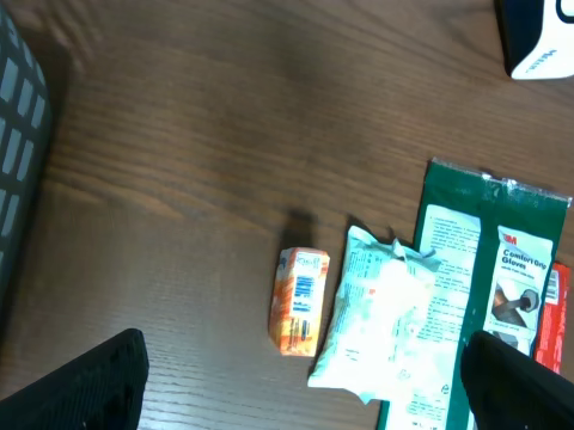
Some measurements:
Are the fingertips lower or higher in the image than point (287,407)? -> higher
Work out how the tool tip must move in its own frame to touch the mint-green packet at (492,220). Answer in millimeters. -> right by 175 millimeters; down by 88 millimeters; forward by 247 millimeters
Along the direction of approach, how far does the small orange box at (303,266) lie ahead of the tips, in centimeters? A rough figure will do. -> 16 centimeters
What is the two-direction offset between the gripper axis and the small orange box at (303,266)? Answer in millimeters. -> right by 1 millimeter; down by 81 millimeters
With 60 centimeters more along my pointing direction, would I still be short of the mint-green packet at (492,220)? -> no
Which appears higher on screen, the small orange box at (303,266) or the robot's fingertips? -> the small orange box at (303,266)
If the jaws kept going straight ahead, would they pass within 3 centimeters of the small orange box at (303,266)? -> no
